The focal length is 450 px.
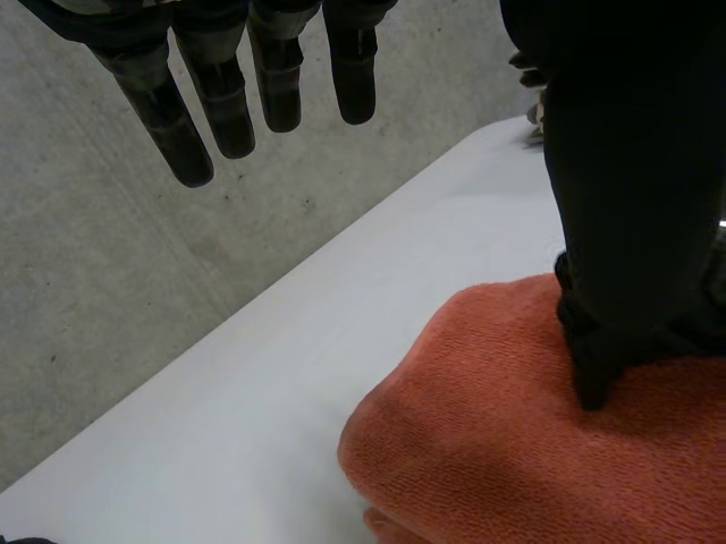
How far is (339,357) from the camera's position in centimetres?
42.2

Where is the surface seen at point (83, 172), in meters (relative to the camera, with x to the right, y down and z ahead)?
(-0.361, -0.133, 0.568)

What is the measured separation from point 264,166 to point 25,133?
0.30 metres

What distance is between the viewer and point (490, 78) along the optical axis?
3.146 ft

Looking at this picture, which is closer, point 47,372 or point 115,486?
point 115,486

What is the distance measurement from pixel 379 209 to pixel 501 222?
0.32 m

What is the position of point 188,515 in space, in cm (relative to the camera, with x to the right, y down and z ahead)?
(-13.3, 18.2, 33.6)

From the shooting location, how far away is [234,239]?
2.243 ft

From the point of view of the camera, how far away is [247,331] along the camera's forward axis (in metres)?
0.60

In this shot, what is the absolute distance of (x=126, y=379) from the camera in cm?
61.7

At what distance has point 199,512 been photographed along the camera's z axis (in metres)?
0.33

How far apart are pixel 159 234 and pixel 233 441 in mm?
357

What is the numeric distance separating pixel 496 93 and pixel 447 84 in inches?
5.77

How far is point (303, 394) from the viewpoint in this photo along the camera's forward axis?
1.306 ft

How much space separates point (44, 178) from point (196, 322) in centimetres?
26.7

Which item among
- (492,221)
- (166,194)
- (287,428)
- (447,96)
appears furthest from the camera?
(447,96)

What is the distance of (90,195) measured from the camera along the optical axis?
0.57 m

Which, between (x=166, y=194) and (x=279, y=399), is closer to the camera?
(x=279, y=399)

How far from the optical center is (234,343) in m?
0.58

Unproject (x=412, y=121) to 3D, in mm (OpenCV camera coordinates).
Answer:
(92, -296, 852)

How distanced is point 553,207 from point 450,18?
603mm

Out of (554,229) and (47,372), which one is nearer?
(554,229)

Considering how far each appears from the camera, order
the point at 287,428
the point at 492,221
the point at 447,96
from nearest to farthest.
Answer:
the point at 287,428, the point at 492,221, the point at 447,96
